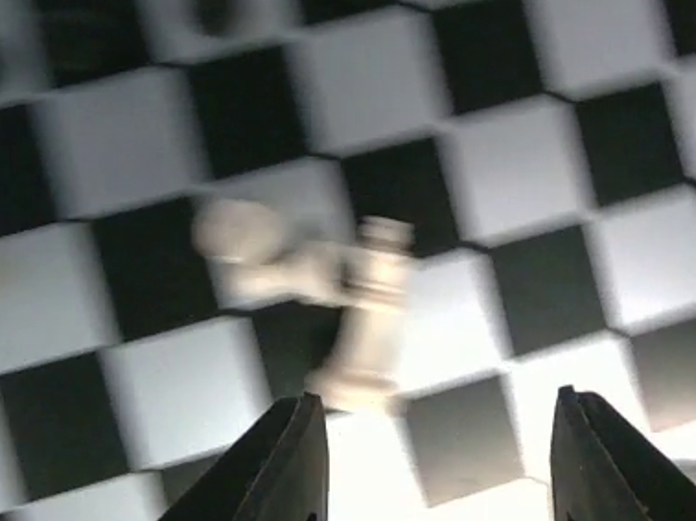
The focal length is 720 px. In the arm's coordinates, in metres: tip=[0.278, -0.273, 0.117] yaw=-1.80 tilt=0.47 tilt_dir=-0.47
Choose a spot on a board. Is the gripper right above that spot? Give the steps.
Board: pixel (579, 92)
Going straight down, the gripper lands at: (400, 324)
Offset right in the picture ≈ 0.049 m
Offset up in the picture ≈ 0.059 m
Picture right, in the arm's axes = (cos(yaw), sin(yaw)) = (cos(-1.80), sin(-1.80)) = (-0.227, -0.974)
Picture up, in the arm's axes = (-sin(yaw), cos(yaw)) = (0.974, -0.227)
Move = offset right × picture right + offset up × picture up = 0.049 × (-0.227, -0.974) + 0.059 × (0.974, -0.227) = (0.046, -0.061) m
Target = tip + move = (0.278, -0.273) + (0.046, -0.061) = (0.324, -0.334) m
Distance to move = √(0.046² + (-0.061)²) = 0.076 m
Lined up (within 0.02 m)? 0.076 ≥ 0.02, so no
